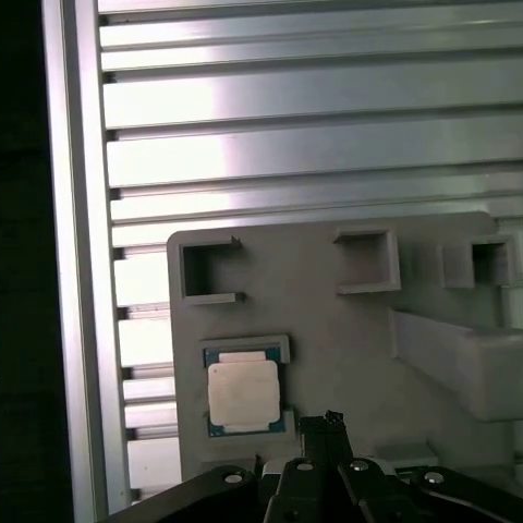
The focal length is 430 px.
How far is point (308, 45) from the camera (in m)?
0.295
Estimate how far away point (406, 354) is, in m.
0.257
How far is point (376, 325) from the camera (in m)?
0.283
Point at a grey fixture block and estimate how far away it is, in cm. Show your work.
Position in the image: (496, 369)
Endpoints: (465, 407), (476, 329)
Apparent size = √((476 − 465)² + (407 − 329)²) = 79 px
Physical size ≈ 2.8 cm
Depth = focal length × physical size / apparent size = 430 × 2.8 / 79 = 15.2 cm
